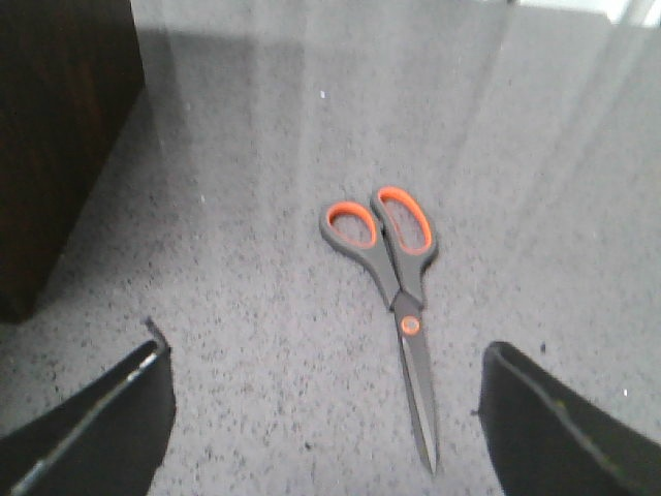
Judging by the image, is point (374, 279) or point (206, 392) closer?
point (206, 392)

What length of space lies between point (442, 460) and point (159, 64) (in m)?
0.409

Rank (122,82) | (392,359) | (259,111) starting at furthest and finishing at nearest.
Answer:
(259,111) → (122,82) → (392,359)

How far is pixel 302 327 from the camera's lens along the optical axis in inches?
11.85

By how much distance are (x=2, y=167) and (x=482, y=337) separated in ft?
0.902

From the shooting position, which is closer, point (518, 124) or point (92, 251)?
point (92, 251)

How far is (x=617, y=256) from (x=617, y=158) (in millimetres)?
121

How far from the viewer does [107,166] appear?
373mm

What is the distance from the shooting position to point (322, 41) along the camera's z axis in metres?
0.528

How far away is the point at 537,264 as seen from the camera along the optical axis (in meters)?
0.350

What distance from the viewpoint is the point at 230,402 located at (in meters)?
0.267

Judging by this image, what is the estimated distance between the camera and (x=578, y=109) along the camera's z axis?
486 mm

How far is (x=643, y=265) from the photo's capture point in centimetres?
35.8

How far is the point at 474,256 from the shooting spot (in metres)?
0.350

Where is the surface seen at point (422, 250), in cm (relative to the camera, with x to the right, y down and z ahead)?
(5.9, 0.9, 33.7)

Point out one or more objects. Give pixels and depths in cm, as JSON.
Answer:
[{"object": "scissors", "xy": [398, 295], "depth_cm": 31.4}]

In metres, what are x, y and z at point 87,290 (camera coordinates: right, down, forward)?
(-0.147, 0.032, 0.303)

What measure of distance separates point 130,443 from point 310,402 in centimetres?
19.5
